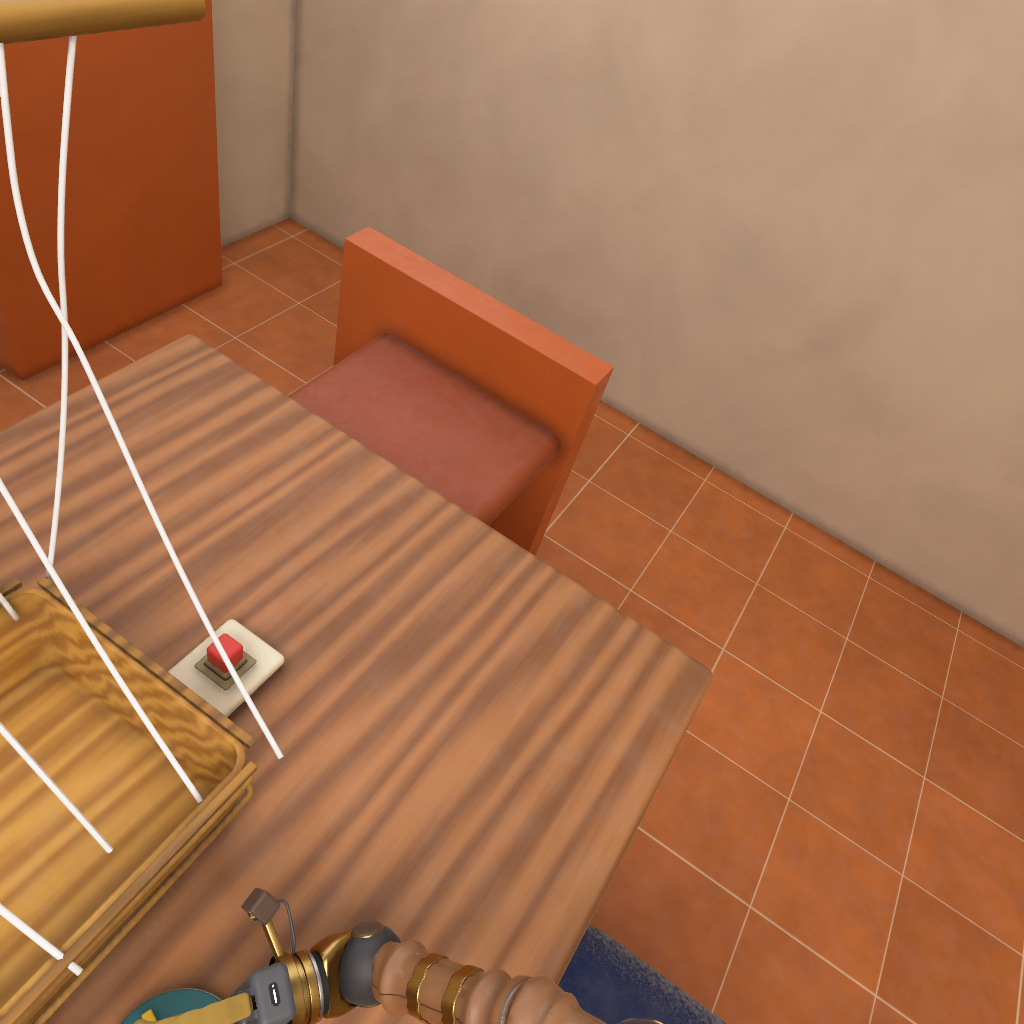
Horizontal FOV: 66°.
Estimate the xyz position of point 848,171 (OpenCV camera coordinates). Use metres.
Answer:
(0.851, -0.861, 2.003)

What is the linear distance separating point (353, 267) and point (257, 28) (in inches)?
53.55

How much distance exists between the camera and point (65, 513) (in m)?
1.15

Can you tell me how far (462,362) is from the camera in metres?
1.67

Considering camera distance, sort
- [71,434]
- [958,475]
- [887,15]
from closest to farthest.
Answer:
[71,434]
[887,15]
[958,475]

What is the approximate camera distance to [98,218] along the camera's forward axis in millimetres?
2162

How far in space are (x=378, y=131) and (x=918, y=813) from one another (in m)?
2.61

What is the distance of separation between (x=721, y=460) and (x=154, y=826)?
217.8 centimetres

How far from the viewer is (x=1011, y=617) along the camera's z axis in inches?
96.58

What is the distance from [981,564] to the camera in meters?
2.41

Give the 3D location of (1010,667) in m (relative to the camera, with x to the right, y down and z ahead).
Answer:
(1.522, 0.475, 2.419)

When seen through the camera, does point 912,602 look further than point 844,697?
Yes

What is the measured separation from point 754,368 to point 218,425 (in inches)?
66.38

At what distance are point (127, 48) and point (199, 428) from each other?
1277 mm

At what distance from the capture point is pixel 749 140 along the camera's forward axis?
6.834 feet

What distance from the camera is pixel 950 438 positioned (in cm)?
224.4

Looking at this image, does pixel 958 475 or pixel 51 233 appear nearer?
pixel 51 233

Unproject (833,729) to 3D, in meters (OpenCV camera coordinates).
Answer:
(0.857, 0.580, 2.111)

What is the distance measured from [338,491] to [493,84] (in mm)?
1652

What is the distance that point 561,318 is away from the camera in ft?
8.87

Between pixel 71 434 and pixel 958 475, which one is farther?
pixel 958 475

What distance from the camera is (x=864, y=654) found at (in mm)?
2313

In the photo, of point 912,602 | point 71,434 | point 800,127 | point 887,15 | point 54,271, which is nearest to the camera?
point 71,434
